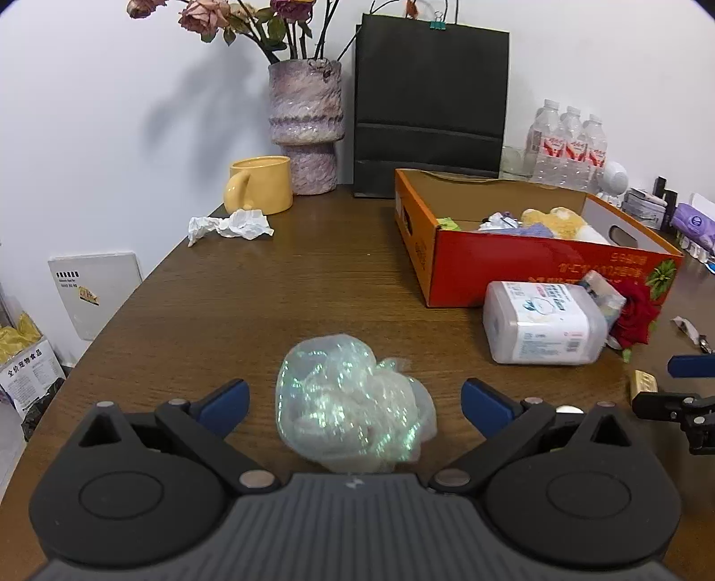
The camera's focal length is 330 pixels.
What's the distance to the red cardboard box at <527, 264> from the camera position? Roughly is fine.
25 cm.

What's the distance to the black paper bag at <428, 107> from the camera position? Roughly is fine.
48 cm.

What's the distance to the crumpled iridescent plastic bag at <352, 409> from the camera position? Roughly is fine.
14 cm.

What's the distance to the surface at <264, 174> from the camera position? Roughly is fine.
45 cm.

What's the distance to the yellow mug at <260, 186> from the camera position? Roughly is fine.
45 cm.

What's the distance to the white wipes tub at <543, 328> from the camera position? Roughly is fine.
20 cm.

